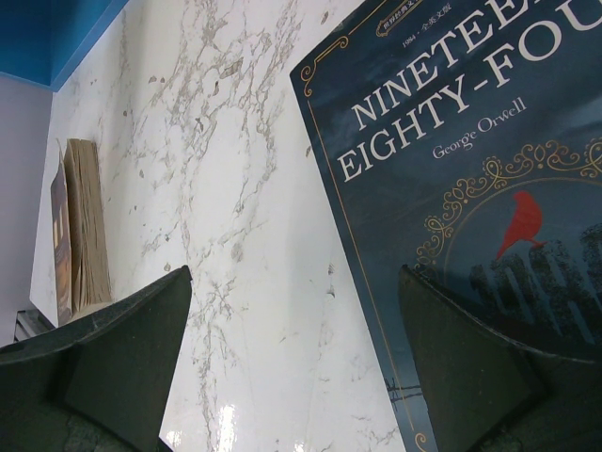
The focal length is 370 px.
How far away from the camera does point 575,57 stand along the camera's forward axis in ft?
0.384

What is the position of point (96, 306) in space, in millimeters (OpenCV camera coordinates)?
(-212, 83, 382)

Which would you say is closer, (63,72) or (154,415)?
(154,415)

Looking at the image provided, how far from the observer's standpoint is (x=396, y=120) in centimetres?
16.1

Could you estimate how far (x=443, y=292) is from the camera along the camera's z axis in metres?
0.113

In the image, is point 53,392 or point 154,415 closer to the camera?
point 53,392

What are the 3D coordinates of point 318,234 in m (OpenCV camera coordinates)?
(0.011, 0.004, 0.207)

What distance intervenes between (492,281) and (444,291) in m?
0.030

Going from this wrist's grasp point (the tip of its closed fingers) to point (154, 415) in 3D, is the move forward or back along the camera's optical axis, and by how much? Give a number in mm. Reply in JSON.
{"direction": "back", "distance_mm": 38}

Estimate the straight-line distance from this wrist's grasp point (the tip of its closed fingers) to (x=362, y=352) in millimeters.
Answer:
64

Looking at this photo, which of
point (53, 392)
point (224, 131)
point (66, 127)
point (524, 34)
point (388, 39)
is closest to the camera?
point (53, 392)

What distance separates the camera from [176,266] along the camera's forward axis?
11.94 inches

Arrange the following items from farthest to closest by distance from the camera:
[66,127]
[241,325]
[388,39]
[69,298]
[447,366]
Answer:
[66,127] > [69,298] > [241,325] > [388,39] > [447,366]

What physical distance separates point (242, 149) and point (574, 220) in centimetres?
19.8

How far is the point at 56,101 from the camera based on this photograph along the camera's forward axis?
0.573 meters

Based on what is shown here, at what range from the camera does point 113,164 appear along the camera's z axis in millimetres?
405

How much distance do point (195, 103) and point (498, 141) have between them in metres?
0.242

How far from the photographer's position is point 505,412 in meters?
0.073

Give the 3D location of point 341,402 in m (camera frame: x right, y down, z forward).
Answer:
(0.022, 0.091, 0.189)

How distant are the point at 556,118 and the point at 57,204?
53.1 centimetres

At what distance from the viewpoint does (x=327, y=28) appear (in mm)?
213

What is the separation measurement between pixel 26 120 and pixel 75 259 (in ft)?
1.137

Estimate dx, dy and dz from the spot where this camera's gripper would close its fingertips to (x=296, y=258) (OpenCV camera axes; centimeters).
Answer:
(0.1, -0.2, 6.8)

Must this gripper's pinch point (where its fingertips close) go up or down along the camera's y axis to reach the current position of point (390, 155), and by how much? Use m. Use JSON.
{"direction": "up", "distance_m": 0.052}

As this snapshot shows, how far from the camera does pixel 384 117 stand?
0.165 meters

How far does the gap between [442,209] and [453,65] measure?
0.057m
